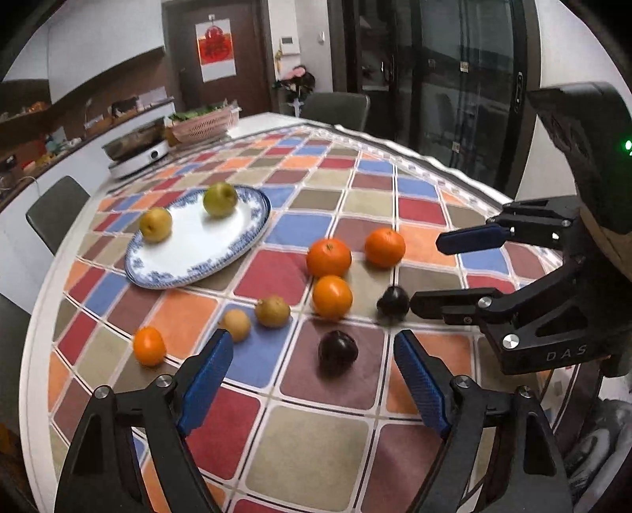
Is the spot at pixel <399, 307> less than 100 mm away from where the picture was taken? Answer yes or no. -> no
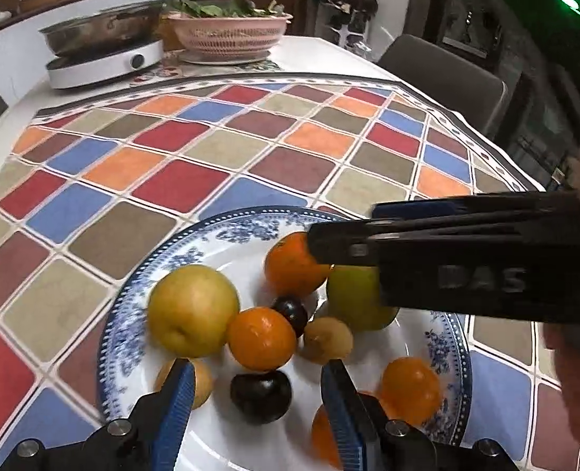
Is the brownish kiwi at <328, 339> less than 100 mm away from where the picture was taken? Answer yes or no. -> no
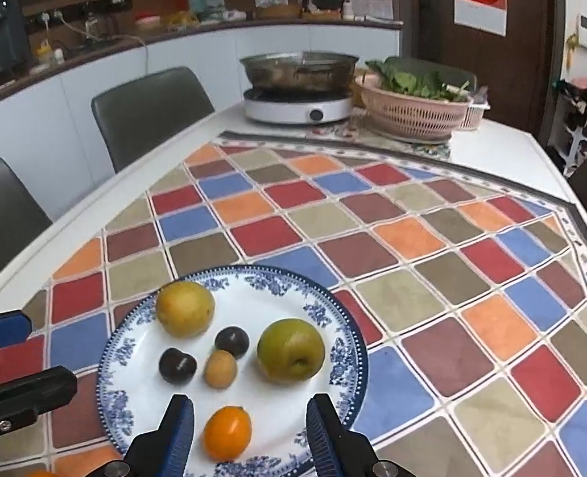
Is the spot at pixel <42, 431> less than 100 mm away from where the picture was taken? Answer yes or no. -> no
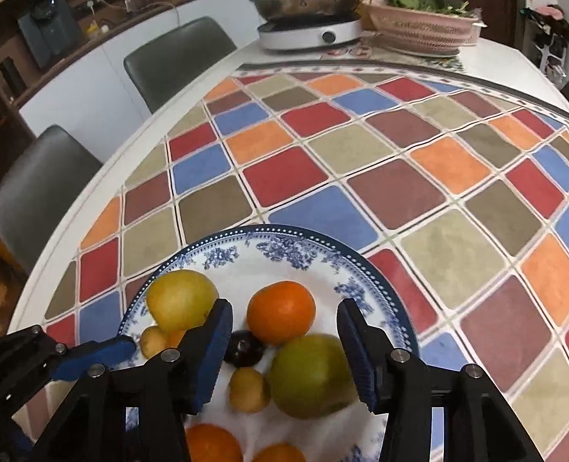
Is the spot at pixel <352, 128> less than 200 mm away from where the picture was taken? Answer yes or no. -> no
